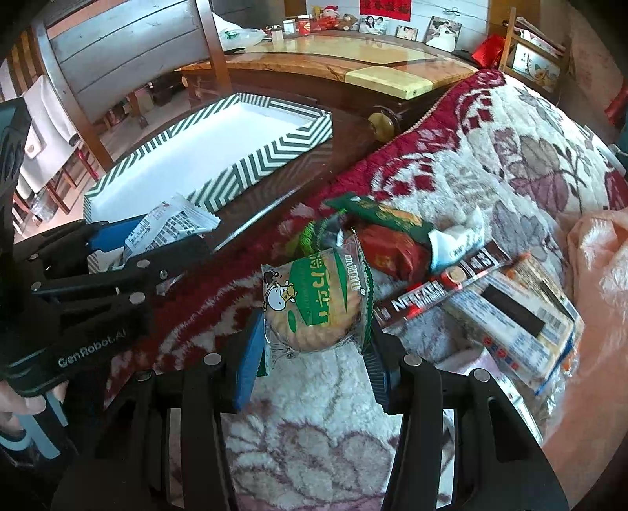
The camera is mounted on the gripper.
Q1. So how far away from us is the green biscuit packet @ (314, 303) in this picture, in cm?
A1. It's about 10.8cm away.

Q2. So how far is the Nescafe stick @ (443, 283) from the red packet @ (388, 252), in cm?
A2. Straight line: 4.8cm.

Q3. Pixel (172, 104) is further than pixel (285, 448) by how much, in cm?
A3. That's about 149.7cm.

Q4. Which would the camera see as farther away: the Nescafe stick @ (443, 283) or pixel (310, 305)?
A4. The Nescafe stick @ (443, 283) is the farther one.

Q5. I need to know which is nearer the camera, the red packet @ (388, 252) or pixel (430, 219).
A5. The red packet @ (388, 252) is closest.

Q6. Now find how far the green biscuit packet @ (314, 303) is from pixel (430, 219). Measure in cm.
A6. I'd say 17.4cm.

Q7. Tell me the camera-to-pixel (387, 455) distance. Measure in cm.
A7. Pixel (387, 455) sits about 12.1cm away.

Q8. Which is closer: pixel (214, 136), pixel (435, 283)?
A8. I'd say pixel (435, 283).

